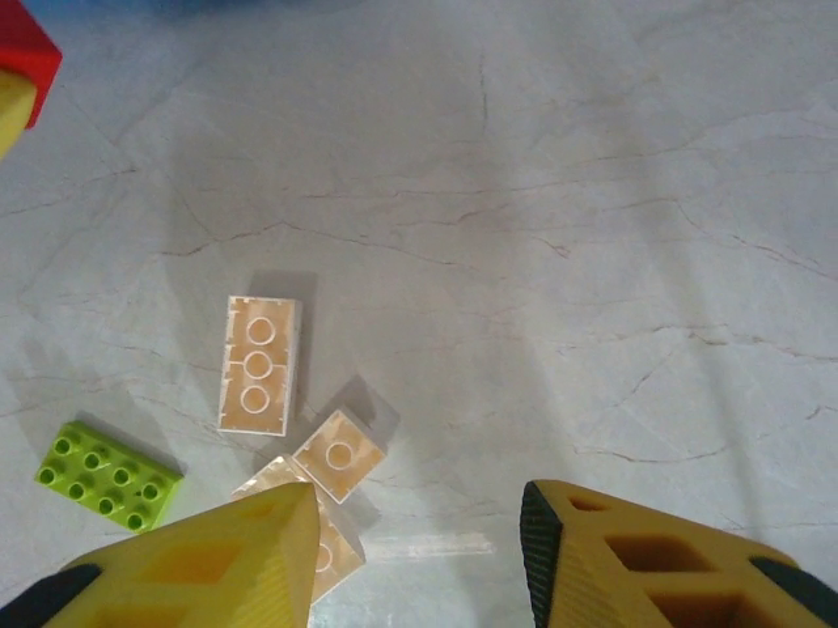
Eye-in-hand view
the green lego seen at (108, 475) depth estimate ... 25 centimeters
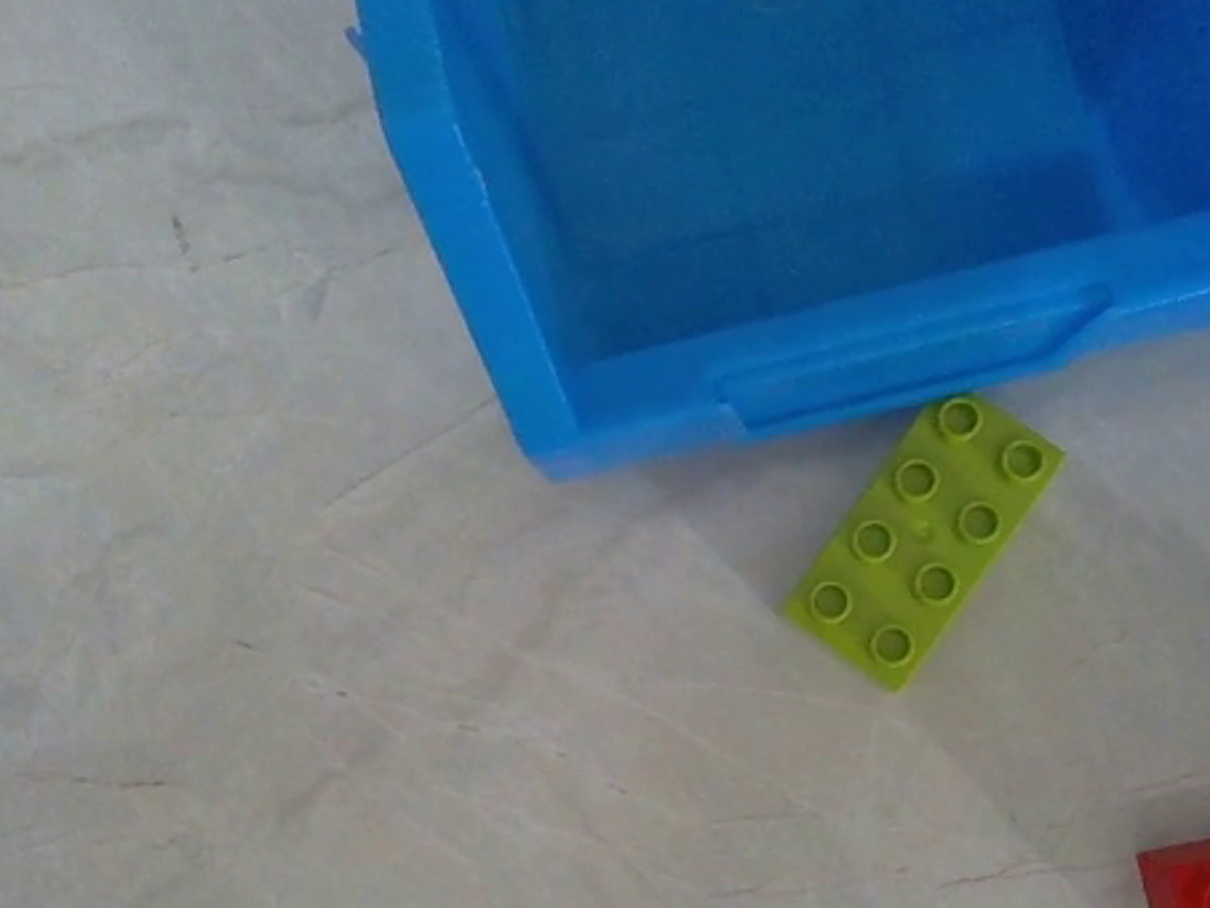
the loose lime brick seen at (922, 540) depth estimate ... 23 centimeters
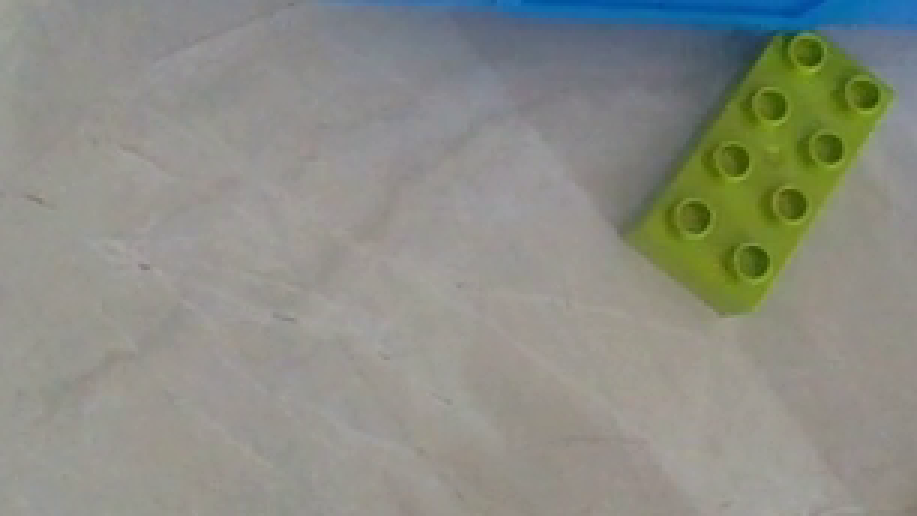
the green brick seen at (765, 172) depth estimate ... 26 centimeters
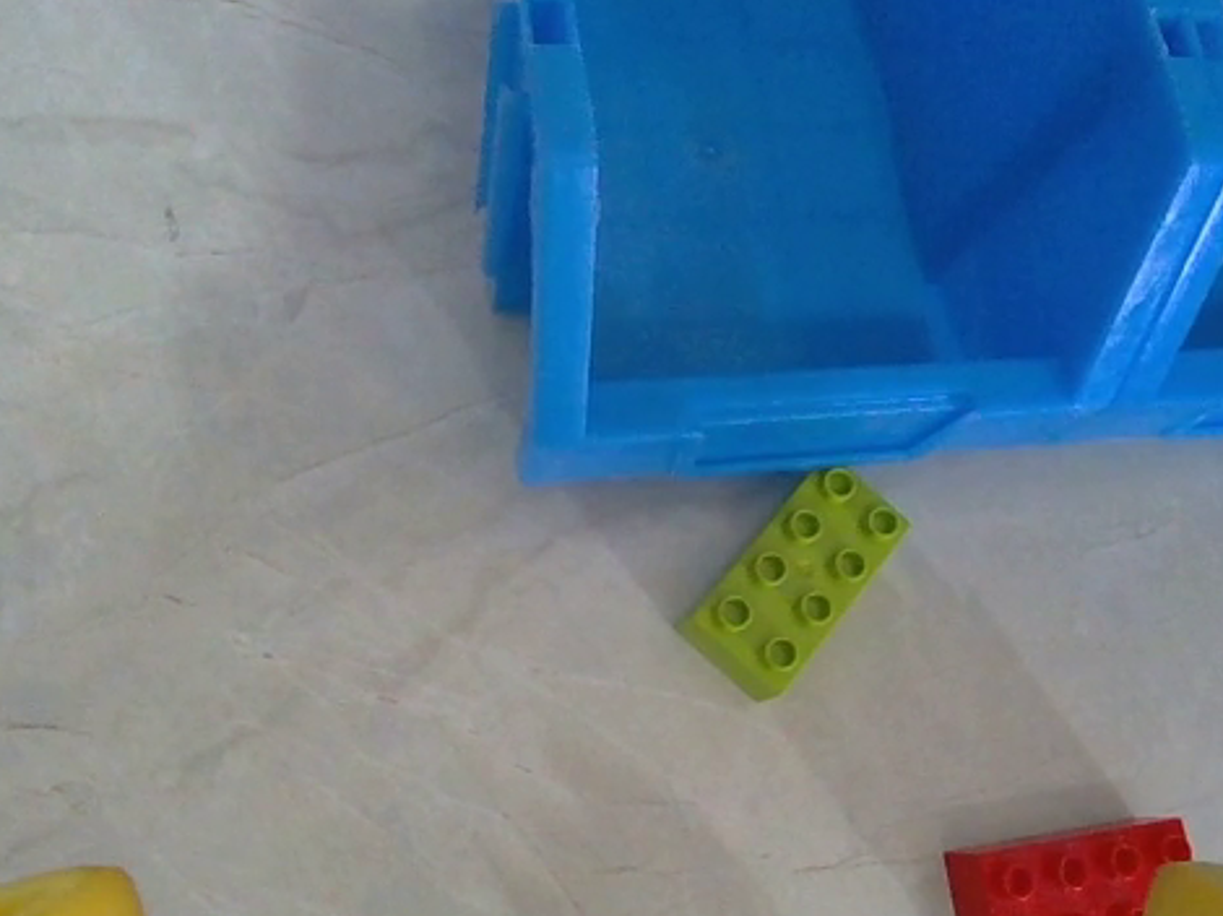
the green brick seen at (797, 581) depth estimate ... 27 centimeters
